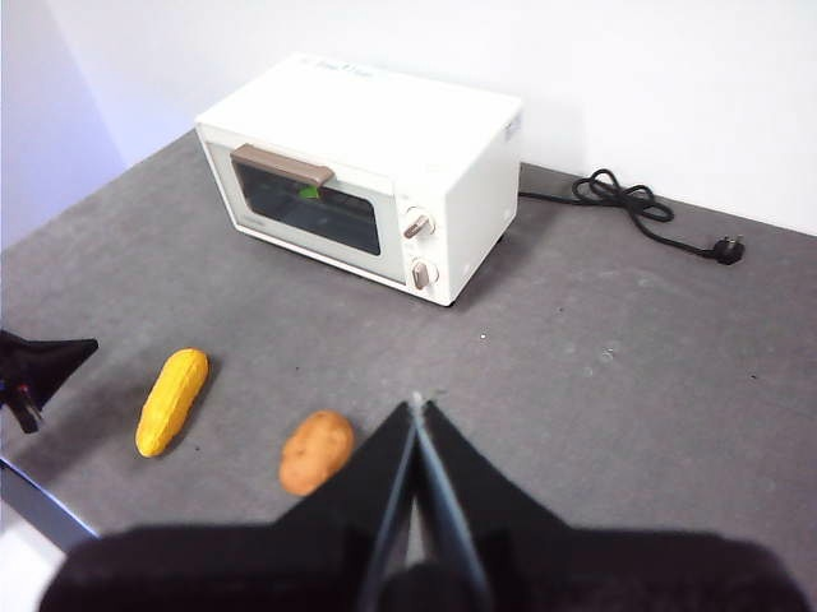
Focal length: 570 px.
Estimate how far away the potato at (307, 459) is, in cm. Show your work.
Real size ~ 9.0 cm
Opposite edges: (281, 486), (347, 419)
Size in the image = sqrt((347 - 281)**2 + (486 - 419)**2) = 94 px
Distance = focal length * real size / size in the image = 570 * 9.0 / 94 = 54.6 cm
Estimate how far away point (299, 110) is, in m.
0.714
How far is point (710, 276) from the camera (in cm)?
75.6
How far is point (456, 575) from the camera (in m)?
0.086
